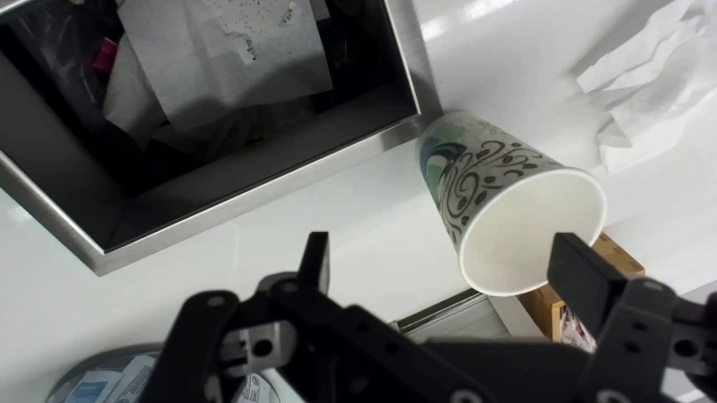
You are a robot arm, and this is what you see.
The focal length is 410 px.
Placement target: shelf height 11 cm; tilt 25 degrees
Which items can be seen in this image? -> The image shows a patterned cup, crumpled white paper, a metal-rimmed opening containing discarded material, and parts of a black gripper.
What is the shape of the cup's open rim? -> The rim of the cup is round.
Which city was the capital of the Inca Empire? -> Cusco
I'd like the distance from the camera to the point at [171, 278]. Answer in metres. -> around 0.338 m
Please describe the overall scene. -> A robotic gripper is positioned above a white surface on which a decorated cup lies on its side. Beside the cup is a metal-framed opening with paper and other discarded material inside, and crumpled white paper rests on the other side of the cup.
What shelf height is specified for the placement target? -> 11 cm
